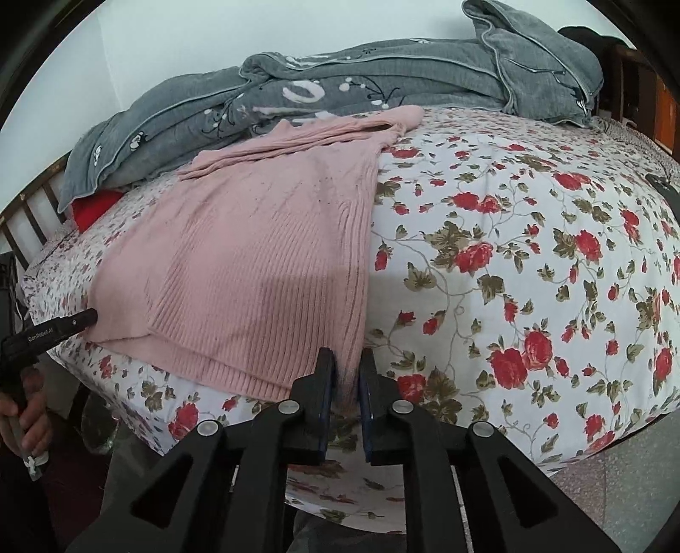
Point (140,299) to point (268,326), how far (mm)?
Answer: Approx. 133 millimetres.
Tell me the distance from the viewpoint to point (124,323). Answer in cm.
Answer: Approx. 16.7 centimetres.
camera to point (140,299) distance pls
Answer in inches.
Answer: Approx. 6.5 inches.
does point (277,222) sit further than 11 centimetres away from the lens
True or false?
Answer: True.
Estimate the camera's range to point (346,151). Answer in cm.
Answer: Approx. 22.3 centimetres.
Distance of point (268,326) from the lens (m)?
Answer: Approx. 0.130 metres.
